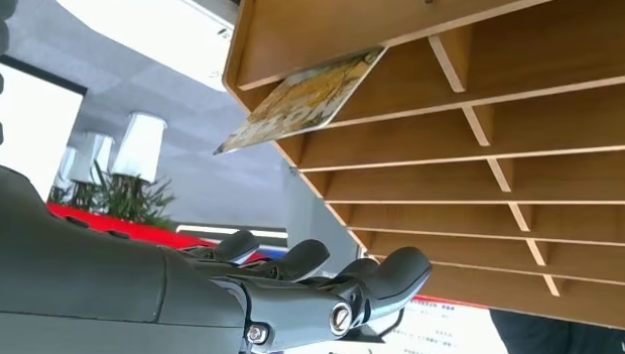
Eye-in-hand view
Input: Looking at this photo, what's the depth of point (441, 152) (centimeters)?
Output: 17.5 cm
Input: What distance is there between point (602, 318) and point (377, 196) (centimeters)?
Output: 11.7 cm
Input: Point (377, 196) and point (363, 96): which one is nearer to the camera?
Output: Point (363, 96)
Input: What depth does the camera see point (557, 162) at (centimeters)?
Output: 16.9 cm
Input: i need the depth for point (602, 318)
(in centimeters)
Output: 21.5 cm
